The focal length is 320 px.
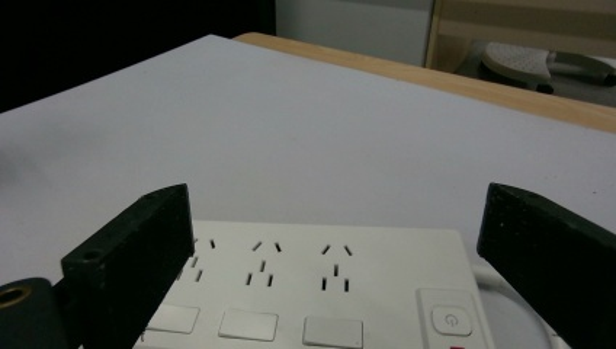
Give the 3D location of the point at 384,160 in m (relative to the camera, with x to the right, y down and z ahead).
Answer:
(0.070, -0.012, 0.289)

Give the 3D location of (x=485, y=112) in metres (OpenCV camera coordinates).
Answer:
(0.189, -0.065, 0.333)

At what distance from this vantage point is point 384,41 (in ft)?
4.655

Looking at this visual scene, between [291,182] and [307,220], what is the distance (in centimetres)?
4.6

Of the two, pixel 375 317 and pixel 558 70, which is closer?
pixel 375 317

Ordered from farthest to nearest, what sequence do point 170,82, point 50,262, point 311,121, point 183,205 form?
point 170,82 → point 311,121 → point 50,262 → point 183,205

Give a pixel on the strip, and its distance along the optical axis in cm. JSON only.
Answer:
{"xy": [320, 284], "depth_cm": 17.6}

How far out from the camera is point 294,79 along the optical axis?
1.421ft

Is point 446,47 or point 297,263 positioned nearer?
point 297,263

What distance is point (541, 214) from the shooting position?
76mm

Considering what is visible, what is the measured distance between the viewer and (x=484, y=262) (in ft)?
0.669

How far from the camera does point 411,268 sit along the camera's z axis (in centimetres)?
17.9

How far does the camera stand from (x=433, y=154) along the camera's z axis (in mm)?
289

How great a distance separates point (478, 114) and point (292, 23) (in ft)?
4.842

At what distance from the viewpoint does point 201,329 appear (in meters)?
0.162

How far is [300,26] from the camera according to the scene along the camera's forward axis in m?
1.593

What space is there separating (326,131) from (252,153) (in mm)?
80

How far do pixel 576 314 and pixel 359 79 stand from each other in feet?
1.247
